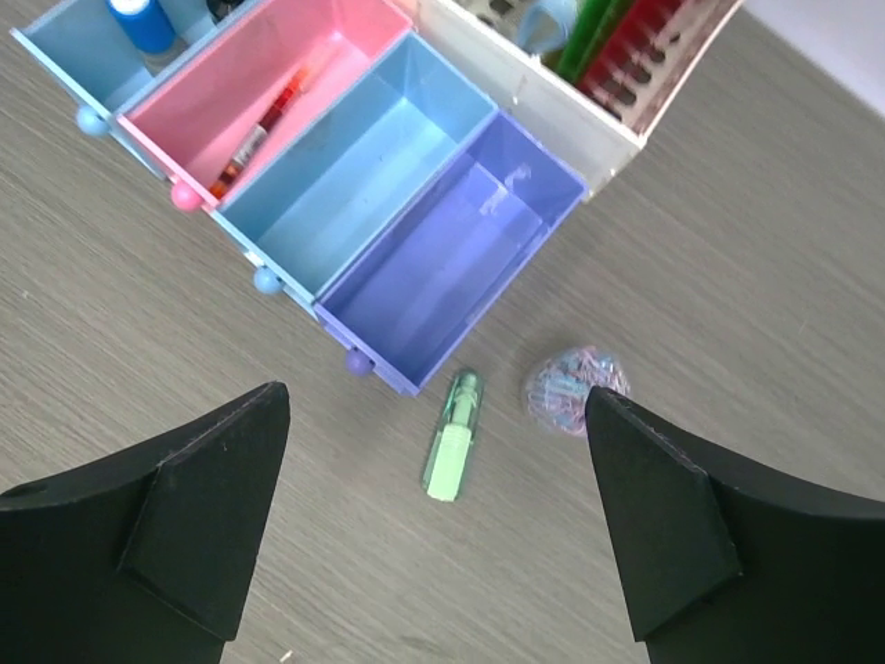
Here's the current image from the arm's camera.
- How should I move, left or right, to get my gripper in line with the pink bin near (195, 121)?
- Left.
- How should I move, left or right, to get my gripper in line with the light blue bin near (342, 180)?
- Left.
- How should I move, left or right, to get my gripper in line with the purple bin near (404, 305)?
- Left.
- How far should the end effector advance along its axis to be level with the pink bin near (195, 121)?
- Around 24.0 centimetres.
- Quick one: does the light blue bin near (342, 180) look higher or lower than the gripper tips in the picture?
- Higher.
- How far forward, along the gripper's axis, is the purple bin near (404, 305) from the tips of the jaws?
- Around 17.2 centimetres.
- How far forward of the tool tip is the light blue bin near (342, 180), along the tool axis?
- Around 24.2 centimetres.
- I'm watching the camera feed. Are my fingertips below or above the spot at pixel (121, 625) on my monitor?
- Above.
